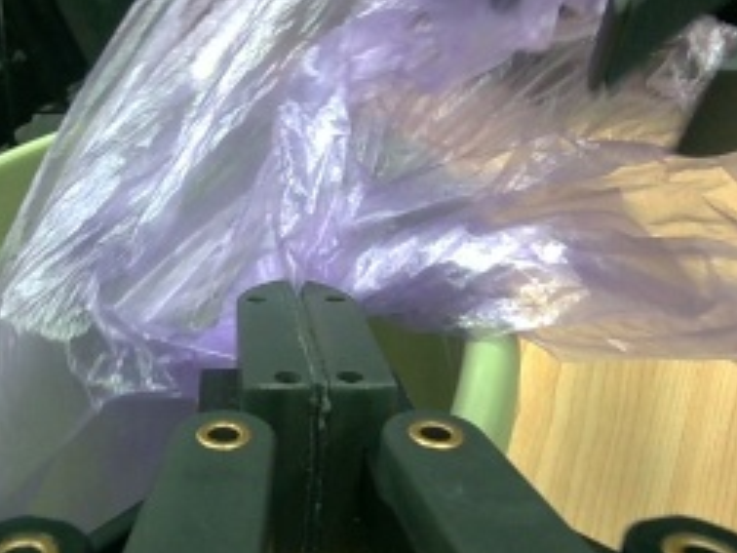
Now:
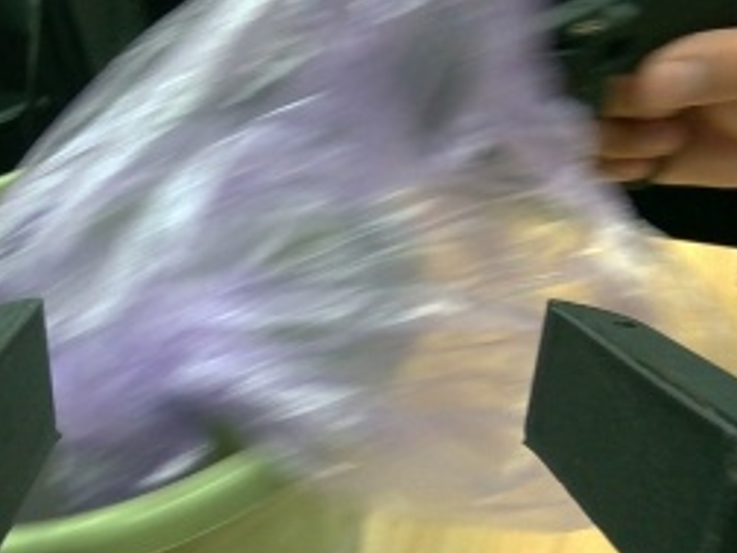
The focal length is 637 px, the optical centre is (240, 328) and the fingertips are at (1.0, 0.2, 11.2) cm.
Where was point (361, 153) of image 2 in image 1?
[538, 103]
